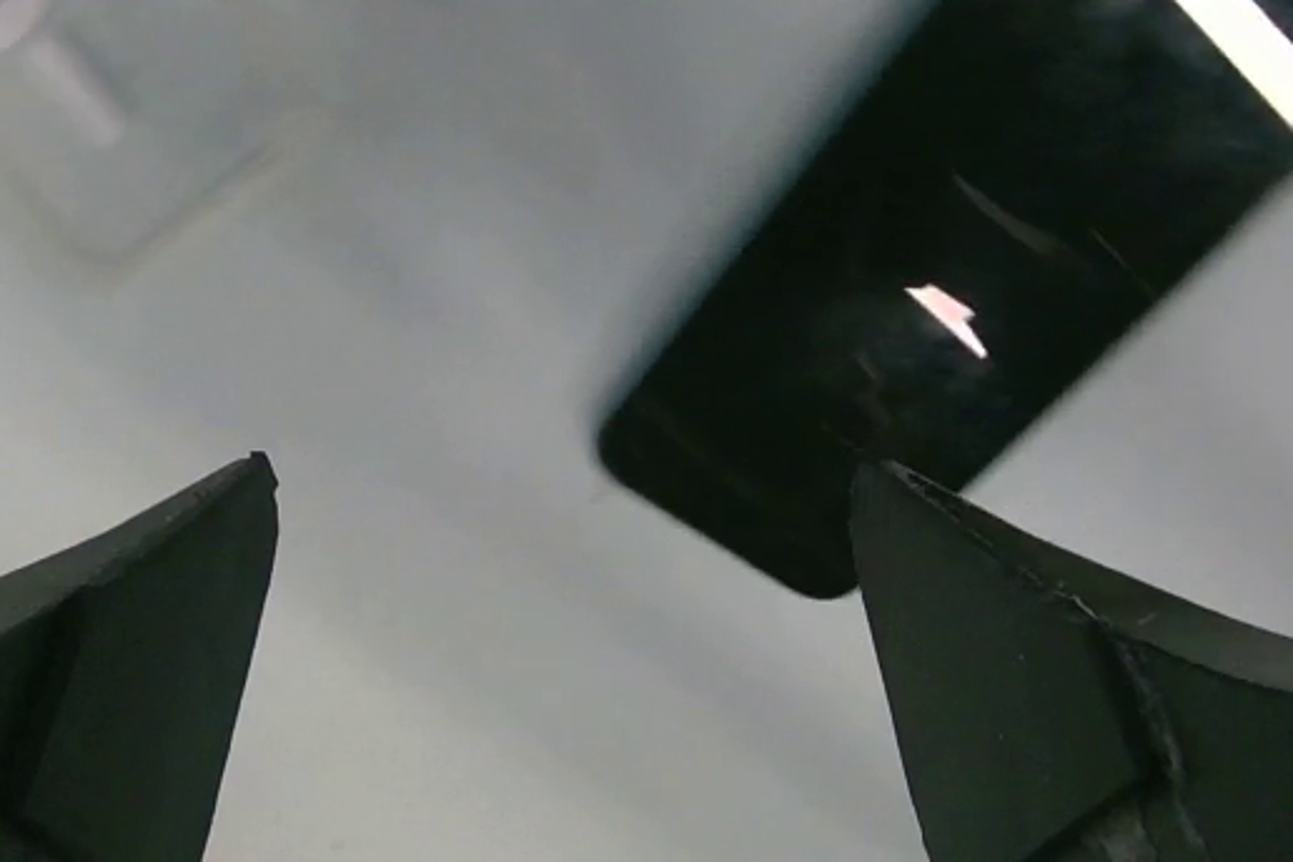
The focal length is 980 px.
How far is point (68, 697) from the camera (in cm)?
8.8
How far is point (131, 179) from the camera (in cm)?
20.3
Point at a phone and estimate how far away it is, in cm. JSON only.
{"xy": [1121, 73], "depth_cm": 16.0}
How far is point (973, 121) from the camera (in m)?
0.17
